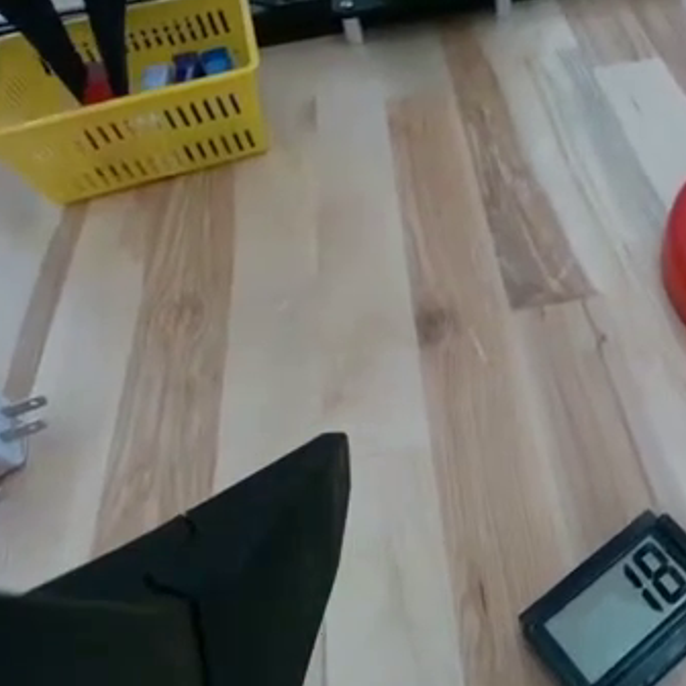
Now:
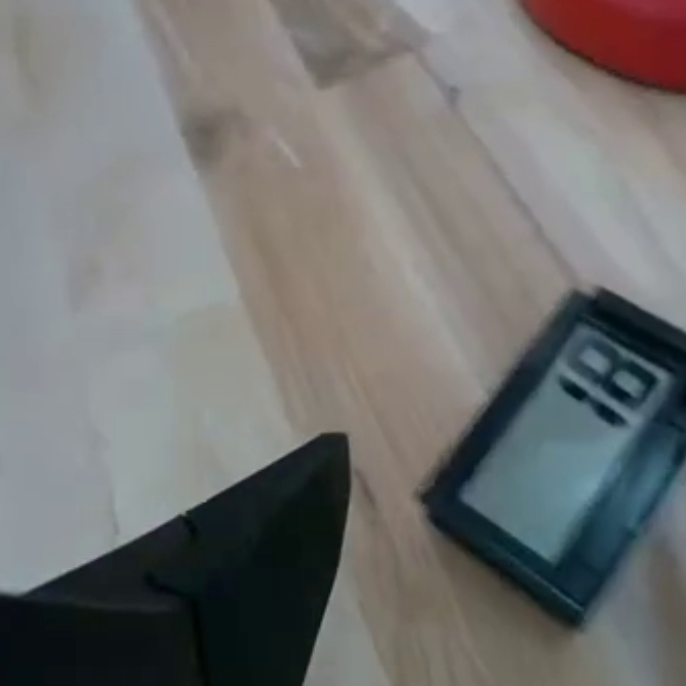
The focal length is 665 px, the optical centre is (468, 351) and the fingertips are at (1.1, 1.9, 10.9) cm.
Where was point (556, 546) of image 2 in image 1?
[599, 678]
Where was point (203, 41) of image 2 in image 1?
[440, 254]
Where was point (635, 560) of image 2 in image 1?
out of view
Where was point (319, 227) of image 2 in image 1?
[490, 411]
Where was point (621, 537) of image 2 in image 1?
out of view
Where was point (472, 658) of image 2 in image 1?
out of view
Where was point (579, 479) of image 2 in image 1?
[624, 638]
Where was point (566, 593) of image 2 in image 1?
out of view
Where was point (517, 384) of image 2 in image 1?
[597, 561]
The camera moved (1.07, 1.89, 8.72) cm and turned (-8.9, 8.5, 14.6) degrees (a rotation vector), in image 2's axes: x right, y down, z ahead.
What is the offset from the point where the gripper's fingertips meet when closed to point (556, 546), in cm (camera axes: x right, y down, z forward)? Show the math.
Same point in image 1: (599, 678)
Lens distortion: small, but the shift is too small to rely on once the turn is undone
Depth ≈ 12.4 cm
Right of the camera = (x - centre x) × depth / focal length = (556 - 468) × 12.4 / 665 = 1.6 cm
Down from the camera = (y - centre y) × depth / focal length = (546 - 351) × 12.4 / 665 = 3.6 cm
Offset = (right, down, depth) - fingertips = (1.6, 3.6, 12.4) - (1.1, 1.9, 10.9) = (0.5, 1.7, 1.5) cm
If I closed now, would that point be between the fingertips? no
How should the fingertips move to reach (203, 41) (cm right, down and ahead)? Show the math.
Same point in image 1: (440, 254)
Lens distortion: small
Corrected for the turn = (440, 254) rotated by (8.9, -8.5, -14.6) degrees = (299, 167)
Parallax in y = 167 - 41 = 126 px
Pixels from centre = 167 - 351 = -184 px
Depth = (focal length × move down - pixels from centre × move ahead) / parallax = (665 × 1.89 - (-184) × 8.72) / 126 = (1256.85 - (-1604.48)) / 126 = 2861.33 / 126 = 22.7 cm
Right of the camera = (x - centre x) × depth / focal length = (203 - 468) × 22.7 / 665 = -9.0 cm
Down from the camera = (y - centre y) × depth / focal length = (41 - 351) × 22.7 / 665 = -10.6 cm
Offset = (right, down, depth) - fingertips = (-9.0, -10.6, 22.7) - (1.1, 1.9, 10.9) = (-10.1, -12.5, 11.8) cm
If I closed now, would that point be between the fingertips? no
